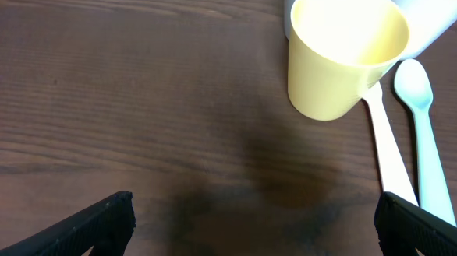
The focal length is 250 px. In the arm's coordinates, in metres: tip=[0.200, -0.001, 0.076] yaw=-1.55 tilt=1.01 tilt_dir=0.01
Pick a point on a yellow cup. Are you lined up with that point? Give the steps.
Yellow cup: at (348, 37)
Where the gripper would land if lowered straight down: (246, 235)
Error right in the picture ≈ 0.079 m
Error up in the picture ≈ 0.141 m
Picture right, in the arm's axes = (cos(yaw), sin(yaw)) = (cos(-1.55), sin(-1.55)) = (0.021, -1.000)
Picture up, in the arm's axes = (-sin(yaw), cos(yaw)) = (1.000, 0.021)
Move = error right * picture right + error up * picture up = 0.079 * (0.021, -1.000) + 0.141 * (1.000, 0.021) = (0.143, -0.076) m
Target = tip + move = (0.200, -0.001) + (0.143, -0.076) = (0.343, -0.077) m
Distance to move = sqrt(0.143^2 + (-0.076)^2) = 0.162 m
Lined up (within 0.02 m)? 0.162 >= 0.02, so no
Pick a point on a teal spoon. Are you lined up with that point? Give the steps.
Teal spoon: at (413, 89)
Where the gripper would land if lowered straight down: (246, 235)
Error right in the picture ≈ 0.149 m
Error up in the picture ≈ 0.122 m
Picture right, in the arm's axes = (cos(yaw), sin(yaw)) = (cos(-1.55), sin(-1.55)) = (0.021, -1.000)
Picture up, in the arm's axes = (-sin(yaw), cos(yaw)) = (1.000, 0.021)
Move = error right * picture right + error up * picture up = 0.149 * (0.021, -1.000) + 0.122 * (1.000, 0.021) = (0.125, -0.146) m
Target = tip + move = (0.200, -0.001) + (0.125, -0.146) = (0.325, -0.147) m
Distance to move = sqrt(0.125^2 + (-0.146)^2) = 0.192 m
Lined up (within 0.02 m)? 0.192 >= 0.02, so no
